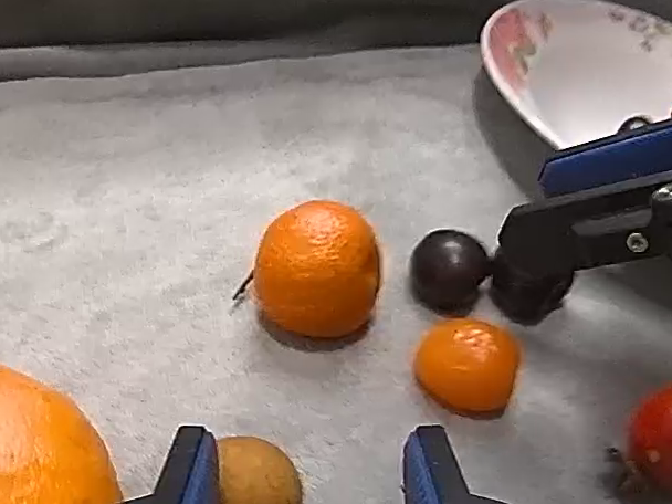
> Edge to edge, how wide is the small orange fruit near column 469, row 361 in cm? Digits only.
2.8
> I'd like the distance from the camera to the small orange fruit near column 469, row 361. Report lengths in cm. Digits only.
17.1
